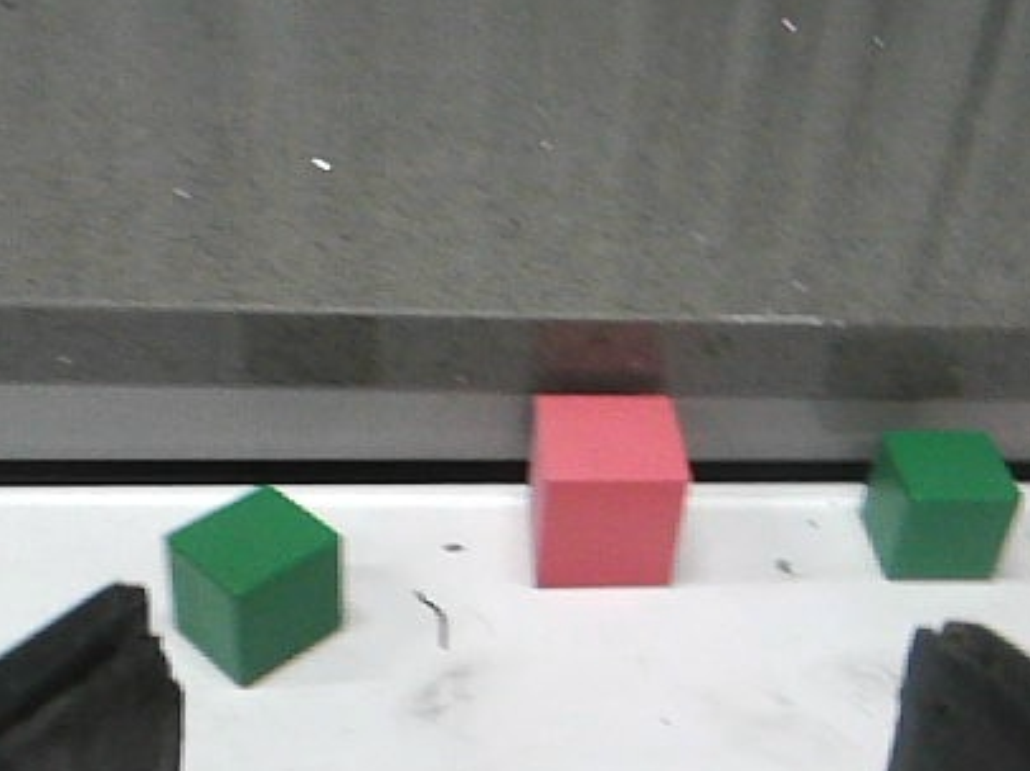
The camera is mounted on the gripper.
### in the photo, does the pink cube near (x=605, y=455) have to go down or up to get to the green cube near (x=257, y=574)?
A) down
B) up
A)

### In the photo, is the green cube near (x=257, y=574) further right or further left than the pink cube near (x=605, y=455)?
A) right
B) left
B)

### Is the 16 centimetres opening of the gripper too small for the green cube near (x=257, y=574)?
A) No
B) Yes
A)

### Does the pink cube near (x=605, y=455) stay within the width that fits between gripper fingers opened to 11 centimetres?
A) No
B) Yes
B)

